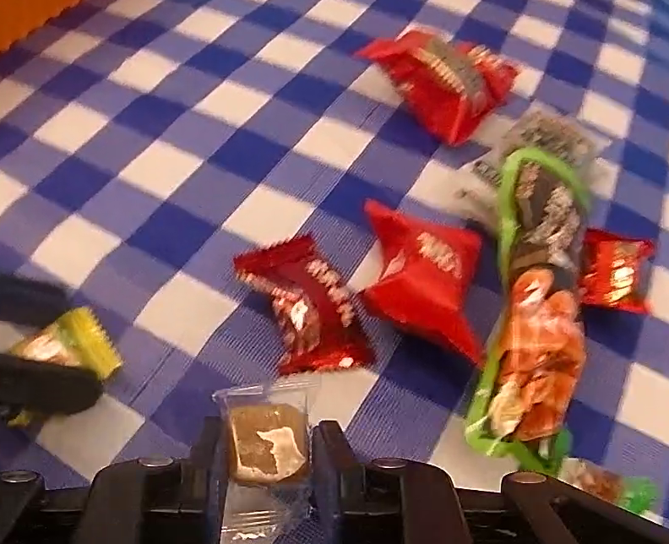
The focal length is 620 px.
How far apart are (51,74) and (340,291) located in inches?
8.27

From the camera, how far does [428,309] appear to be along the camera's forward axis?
197 millimetres

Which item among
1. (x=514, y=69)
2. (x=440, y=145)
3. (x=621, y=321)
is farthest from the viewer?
(x=514, y=69)

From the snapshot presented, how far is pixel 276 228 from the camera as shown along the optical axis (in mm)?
249

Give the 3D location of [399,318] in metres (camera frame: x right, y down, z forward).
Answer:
(0.021, 0.015, 0.199)

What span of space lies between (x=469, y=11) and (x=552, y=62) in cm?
6.5

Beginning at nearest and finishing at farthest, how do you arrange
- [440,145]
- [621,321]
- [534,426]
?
[534,426]
[621,321]
[440,145]

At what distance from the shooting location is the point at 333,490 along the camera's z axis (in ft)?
0.328

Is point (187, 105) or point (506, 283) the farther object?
point (187, 105)

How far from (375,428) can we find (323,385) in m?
0.023

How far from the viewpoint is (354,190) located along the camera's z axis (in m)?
0.265

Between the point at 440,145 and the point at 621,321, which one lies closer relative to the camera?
the point at 621,321

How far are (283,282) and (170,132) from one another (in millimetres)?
112

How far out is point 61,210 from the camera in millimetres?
246

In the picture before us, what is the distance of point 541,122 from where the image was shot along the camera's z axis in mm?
274

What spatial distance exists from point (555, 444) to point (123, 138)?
22.2cm

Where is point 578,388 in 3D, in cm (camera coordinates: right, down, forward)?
(8.9, 4.1, 21.4)

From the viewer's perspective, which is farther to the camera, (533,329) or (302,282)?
(302,282)

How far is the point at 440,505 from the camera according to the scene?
83 mm

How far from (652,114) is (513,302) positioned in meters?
0.201

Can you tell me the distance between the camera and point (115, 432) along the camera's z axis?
0.190 meters

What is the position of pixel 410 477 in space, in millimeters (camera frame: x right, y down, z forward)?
(12, 31, 92)

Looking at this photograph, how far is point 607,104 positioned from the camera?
0.323 m
